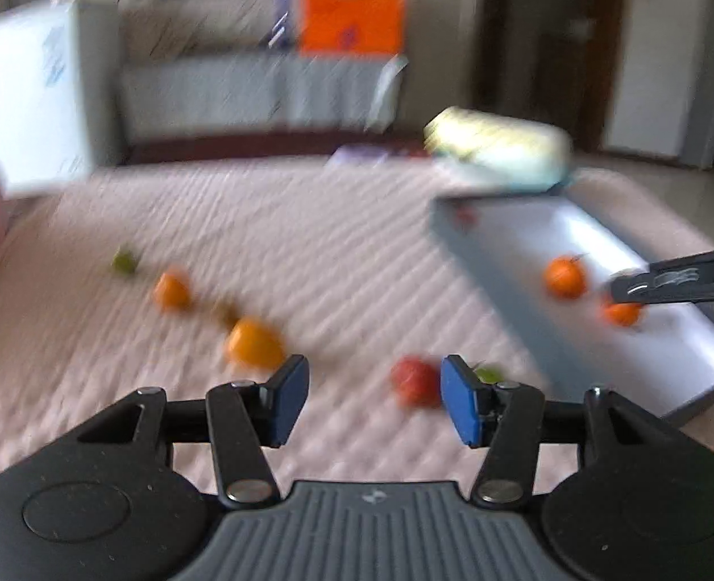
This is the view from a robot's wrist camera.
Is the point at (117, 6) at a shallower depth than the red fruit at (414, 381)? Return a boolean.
false
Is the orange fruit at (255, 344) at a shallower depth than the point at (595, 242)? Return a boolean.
true
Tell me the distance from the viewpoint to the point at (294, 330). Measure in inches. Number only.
12.0
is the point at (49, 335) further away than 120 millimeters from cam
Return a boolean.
true
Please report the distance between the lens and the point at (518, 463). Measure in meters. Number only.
0.067
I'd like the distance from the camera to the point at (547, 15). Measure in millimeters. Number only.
2763
